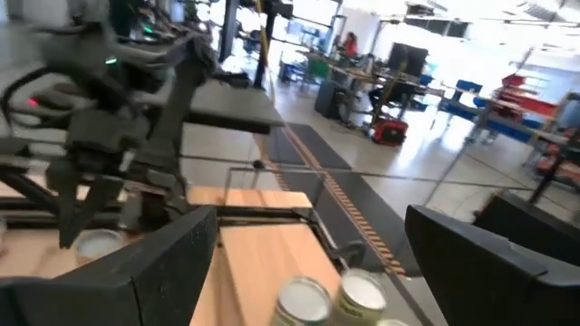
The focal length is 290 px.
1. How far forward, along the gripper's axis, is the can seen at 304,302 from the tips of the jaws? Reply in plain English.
It's 18.2cm.
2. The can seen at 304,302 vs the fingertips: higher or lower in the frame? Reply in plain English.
The can seen at 304,302 is lower in the frame.
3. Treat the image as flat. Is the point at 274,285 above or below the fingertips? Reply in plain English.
In the image, the point at 274,285 is below the fingertips.
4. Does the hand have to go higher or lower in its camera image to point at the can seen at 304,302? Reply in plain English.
Down from the camera's view.
